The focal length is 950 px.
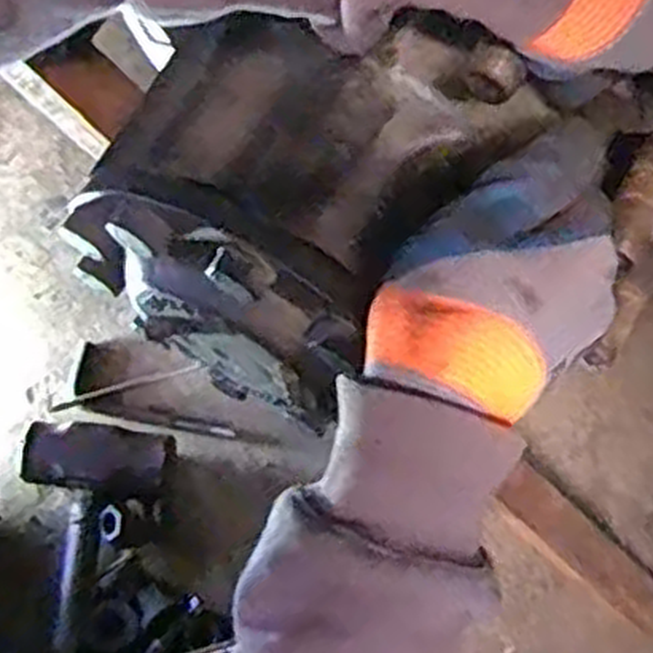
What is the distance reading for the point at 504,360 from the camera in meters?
0.342

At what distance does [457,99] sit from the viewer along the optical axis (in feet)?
1.414

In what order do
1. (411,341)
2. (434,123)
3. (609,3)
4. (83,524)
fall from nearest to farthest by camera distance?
(609,3) → (411,341) → (434,123) → (83,524)

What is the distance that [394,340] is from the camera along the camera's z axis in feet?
1.137

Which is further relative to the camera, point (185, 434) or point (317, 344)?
point (185, 434)

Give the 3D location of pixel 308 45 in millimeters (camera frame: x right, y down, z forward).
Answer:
(-8, -124, 429)

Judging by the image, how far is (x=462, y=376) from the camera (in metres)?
0.340

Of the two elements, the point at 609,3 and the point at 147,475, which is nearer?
the point at 609,3

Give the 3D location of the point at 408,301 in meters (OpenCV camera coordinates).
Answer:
(0.030, -0.009, 0.345)

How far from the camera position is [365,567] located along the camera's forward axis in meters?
0.333

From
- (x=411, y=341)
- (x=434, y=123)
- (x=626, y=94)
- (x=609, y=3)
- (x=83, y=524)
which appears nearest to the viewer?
(x=609, y=3)

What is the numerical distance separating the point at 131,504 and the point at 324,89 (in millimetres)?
615

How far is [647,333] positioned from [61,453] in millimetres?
638

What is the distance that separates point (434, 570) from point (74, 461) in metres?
0.671

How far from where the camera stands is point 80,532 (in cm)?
91.8

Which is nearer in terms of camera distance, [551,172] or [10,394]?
[551,172]

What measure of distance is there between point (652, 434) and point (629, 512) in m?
0.091

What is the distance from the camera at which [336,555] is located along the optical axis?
0.337 meters

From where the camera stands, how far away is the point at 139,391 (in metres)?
1.000

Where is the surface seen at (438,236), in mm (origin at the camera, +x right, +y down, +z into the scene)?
(41, -33, 349)

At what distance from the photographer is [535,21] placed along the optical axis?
0.306m

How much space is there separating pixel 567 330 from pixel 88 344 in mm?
760

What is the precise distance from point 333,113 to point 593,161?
11.3cm
